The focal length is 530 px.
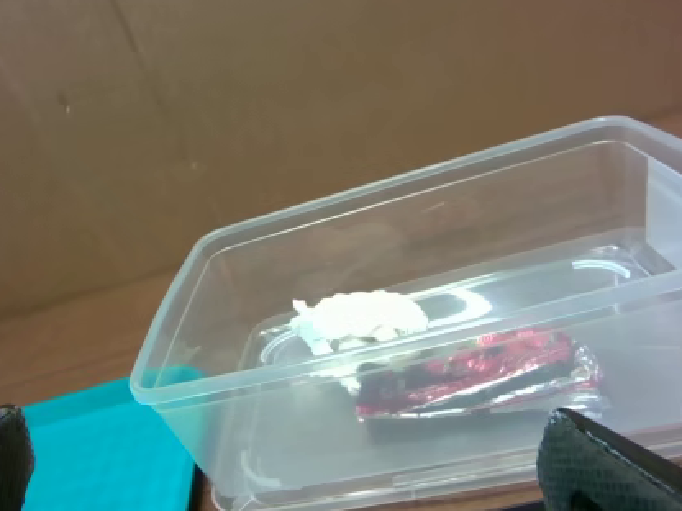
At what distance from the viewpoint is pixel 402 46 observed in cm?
54.5

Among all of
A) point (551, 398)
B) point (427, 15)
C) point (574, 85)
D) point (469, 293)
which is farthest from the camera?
point (574, 85)

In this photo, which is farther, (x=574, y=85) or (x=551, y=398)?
(x=574, y=85)

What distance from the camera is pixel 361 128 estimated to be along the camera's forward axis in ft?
1.921

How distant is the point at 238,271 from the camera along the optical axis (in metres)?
0.423

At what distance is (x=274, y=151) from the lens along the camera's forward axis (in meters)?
0.591

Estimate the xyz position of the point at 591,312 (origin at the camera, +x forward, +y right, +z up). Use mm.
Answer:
(235, 103, -23)

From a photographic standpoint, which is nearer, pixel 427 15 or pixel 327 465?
pixel 327 465

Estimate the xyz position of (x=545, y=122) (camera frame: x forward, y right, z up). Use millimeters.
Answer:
(596, 218, 145)

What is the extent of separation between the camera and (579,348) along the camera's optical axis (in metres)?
0.254

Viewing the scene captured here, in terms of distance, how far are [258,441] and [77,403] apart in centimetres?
24.2

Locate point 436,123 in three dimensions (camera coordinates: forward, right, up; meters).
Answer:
(0.588, 0.102, 0.144)

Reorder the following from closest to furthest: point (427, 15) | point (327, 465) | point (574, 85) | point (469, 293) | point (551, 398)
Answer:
point (551, 398), point (327, 465), point (469, 293), point (427, 15), point (574, 85)

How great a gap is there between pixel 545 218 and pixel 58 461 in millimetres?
417

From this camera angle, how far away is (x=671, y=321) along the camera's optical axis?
245 mm

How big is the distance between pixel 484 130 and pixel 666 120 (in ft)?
0.600

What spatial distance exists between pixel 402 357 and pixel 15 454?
182 millimetres

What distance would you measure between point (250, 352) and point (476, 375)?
0.724ft

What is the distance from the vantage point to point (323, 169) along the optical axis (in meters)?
0.605

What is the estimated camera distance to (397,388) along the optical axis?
26.4 cm

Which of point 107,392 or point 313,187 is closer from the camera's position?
point 107,392

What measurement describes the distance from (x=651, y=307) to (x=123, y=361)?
17.28 inches

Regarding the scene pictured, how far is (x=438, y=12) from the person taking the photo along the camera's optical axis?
1.746 ft
